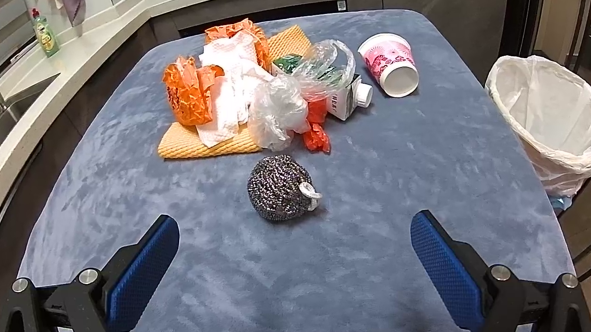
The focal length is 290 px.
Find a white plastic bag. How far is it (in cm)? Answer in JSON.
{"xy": [279, 106], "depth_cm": 28.3}
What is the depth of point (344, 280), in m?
0.21
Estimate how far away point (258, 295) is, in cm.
21.0
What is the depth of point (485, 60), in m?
0.94
